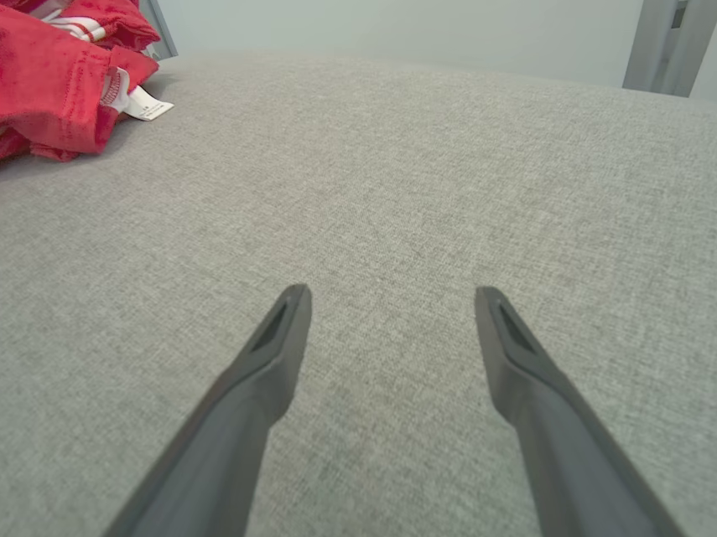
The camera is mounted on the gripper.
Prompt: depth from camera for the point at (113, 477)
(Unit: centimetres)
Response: about 11.8cm

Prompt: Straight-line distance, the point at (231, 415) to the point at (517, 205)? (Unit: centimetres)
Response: about 13.7cm

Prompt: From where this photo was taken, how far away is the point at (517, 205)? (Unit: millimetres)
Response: about 165mm

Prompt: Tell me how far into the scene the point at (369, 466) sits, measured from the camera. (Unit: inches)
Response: about 4.1in

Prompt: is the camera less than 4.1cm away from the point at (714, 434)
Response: no

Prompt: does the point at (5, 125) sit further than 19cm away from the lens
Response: yes

